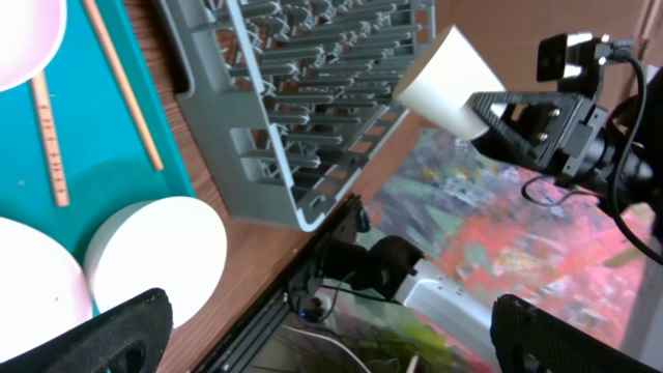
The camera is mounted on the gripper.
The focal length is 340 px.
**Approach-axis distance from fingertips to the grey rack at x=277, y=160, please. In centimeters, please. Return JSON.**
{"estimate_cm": 21.6}

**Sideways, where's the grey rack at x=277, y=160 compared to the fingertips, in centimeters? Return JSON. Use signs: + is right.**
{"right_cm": -5.0}

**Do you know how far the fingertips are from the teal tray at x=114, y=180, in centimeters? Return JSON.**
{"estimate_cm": 26.3}

